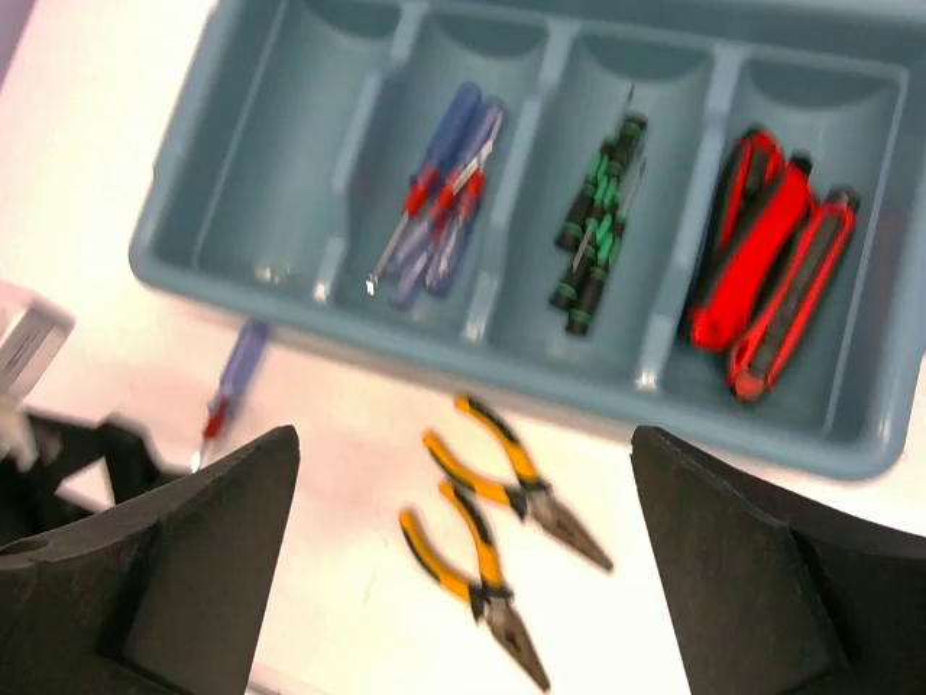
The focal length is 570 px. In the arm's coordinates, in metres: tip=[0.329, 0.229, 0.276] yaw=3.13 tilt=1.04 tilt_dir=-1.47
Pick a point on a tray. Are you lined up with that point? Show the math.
Tray: at (217, 290)
Going straight down, the gripper lands at: (535, 451)
Error right in the picture: about -0.206 m
Error up in the picture: about 0.110 m
Picture right, in the arm's axes = (cos(yaw), sin(yaw)) = (cos(3.13), sin(3.13)) = (-1.000, 0.012)
Picture up, in the arm's axes = (-sin(yaw), cos(yaw)) = (-0.012, -1.000)
Move = error right * picture right + error up * picture up = -0.206 * (-1.000, 0.012) + 0.110 * (-0.012, -1.000) = (0.205, -0.112) m
Goal = tip + move = (0.329, 0.229) + (0.205, -0.112) = (0.534, 0.117) m
Distance to move = sqrt(0.205^2 + (-0.112)^2) = 0.234 m
Lined up (within 0.02 m)? 0.234 >= 0.02, so no
